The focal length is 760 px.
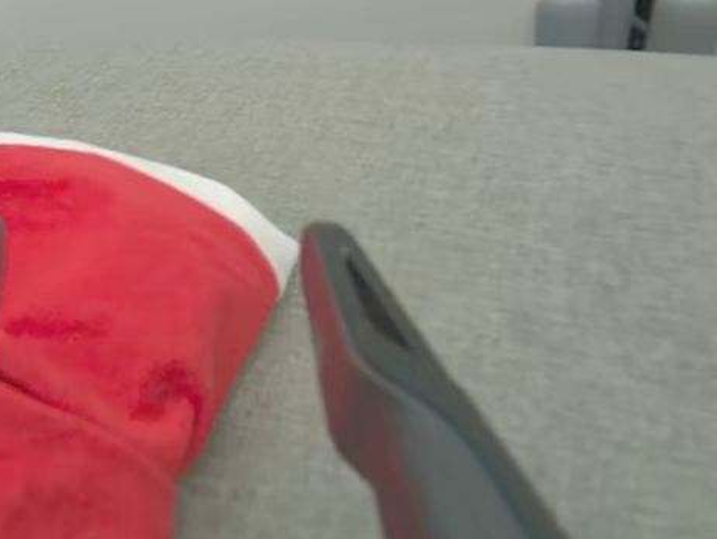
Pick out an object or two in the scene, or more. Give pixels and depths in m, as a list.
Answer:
- garment (39, 396): 0.128 m

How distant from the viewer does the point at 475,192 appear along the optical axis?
0.726 feet

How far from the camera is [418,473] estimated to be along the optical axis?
7.7cm

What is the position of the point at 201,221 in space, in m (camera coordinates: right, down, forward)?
(-0.035, -0.011, 0.167)

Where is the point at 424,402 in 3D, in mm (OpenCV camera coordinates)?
(6, 13, 83)

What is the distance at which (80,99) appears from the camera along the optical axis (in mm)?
279

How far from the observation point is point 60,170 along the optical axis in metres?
0.159

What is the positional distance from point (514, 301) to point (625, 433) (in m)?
0.038

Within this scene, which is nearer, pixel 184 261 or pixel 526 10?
pixel 184 261

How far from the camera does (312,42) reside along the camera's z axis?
316 millimetres

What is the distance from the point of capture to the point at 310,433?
0.545ft

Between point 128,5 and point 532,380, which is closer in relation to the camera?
point 532,380

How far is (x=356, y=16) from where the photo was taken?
56.9cm

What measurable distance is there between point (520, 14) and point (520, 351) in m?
0.418

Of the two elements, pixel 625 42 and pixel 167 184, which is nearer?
pixel 167 184

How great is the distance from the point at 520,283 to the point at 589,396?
33mm

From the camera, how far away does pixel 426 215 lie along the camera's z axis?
215 mm
